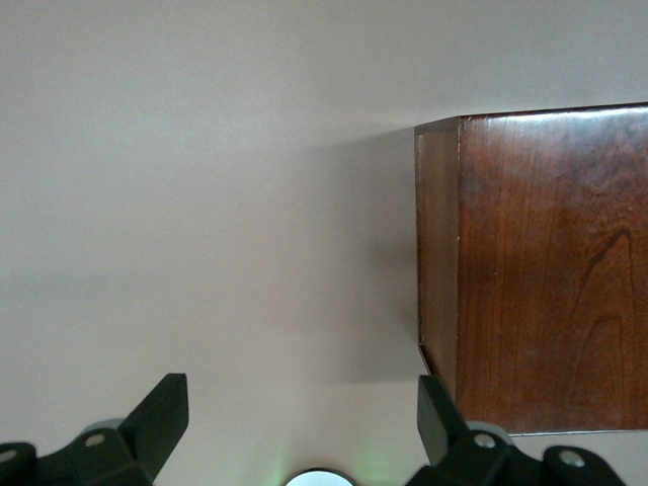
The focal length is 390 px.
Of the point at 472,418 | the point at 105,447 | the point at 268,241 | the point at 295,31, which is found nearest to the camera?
the point at 105,447

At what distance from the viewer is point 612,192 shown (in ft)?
1.199

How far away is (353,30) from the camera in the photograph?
53.1 centimetres

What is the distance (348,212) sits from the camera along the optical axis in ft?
1.939

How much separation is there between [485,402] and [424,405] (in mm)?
332

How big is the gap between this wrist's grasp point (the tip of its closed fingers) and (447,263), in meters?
0.305

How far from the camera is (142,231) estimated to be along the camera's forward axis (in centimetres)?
60.9

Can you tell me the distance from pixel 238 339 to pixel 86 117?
0.407 metres

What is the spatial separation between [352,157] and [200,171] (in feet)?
0.744

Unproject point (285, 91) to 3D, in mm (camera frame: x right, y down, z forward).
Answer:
(-60, -220, 553)

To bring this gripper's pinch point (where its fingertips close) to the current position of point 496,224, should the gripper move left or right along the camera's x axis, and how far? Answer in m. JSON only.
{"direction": "right", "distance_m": 0.173}

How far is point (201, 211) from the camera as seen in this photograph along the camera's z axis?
23.57 inches

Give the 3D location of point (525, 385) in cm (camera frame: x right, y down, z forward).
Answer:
(21.3, 14.8, 41.8)

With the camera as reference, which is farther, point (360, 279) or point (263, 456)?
point (263, 456)

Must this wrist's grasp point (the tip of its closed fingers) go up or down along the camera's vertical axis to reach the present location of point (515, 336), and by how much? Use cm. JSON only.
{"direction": "down", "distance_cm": 3.0}

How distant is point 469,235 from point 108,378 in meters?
0.640

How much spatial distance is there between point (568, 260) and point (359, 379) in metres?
0.391

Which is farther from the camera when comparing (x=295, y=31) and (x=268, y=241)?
(x=268, y=241)

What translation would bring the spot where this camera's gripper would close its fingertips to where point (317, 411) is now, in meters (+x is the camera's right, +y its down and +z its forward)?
(-0.007, 0.222, 0.513)

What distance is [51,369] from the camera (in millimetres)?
673

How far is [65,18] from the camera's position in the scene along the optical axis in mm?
539

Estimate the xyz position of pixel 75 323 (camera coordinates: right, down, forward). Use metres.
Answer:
(-0.421, 0.127, 0.651)

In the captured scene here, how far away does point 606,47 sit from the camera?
52.5cm

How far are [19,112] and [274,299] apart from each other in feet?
1.527

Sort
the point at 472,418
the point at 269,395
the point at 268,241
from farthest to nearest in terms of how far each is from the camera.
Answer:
the point at 269,395, the point at 268,241, the point at 472,418

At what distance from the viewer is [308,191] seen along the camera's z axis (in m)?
0.586

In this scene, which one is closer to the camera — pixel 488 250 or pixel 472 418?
pixel 488 250
